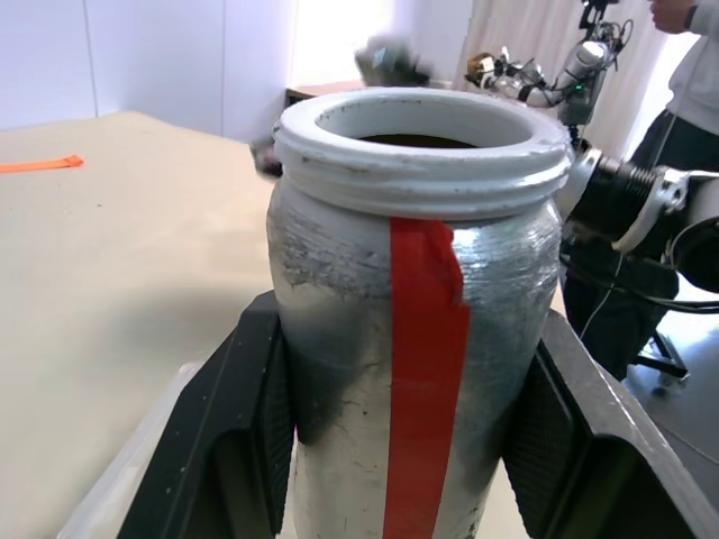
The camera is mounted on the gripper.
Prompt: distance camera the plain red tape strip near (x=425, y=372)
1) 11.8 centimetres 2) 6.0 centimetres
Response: 2

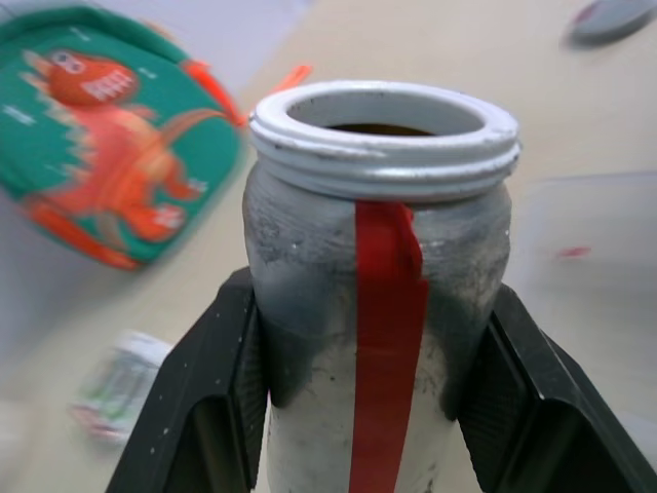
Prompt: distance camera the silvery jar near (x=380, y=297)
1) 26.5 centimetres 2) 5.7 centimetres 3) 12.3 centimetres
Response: 2

